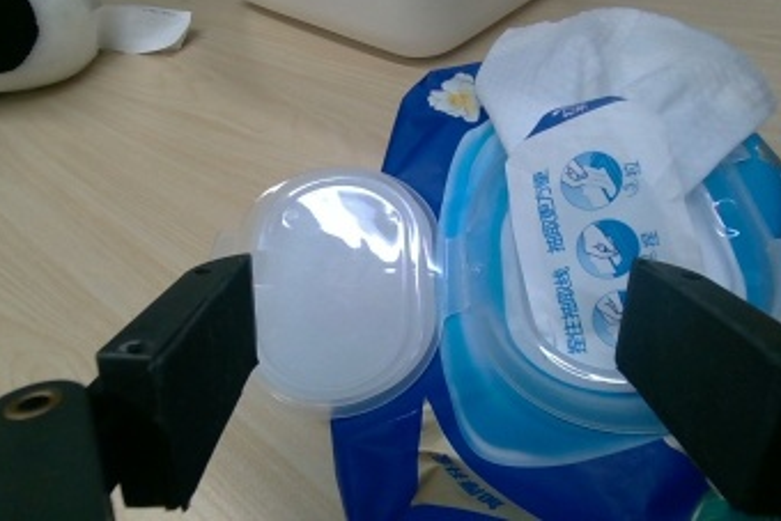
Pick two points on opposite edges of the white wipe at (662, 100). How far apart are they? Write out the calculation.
Real span: about 8.9 cm
Opposite edges: (487, 56), (761, 125)
Span in the image = sqrt((761 - 487)^2 + (125 - 56)^2) = 283 px
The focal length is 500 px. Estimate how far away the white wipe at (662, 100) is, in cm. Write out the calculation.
Distance from the camera = focal length * real span / span in the image = 500 * 8.9 / 283 = 15.7 cm
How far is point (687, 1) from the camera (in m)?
0.32
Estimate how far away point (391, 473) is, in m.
0.11
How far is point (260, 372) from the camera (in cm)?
13.4
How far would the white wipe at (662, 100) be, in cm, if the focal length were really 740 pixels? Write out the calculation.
Distance from the camera = focal length * real span / span in the image = 740 * 8.9 / 283 = 23.3 cm
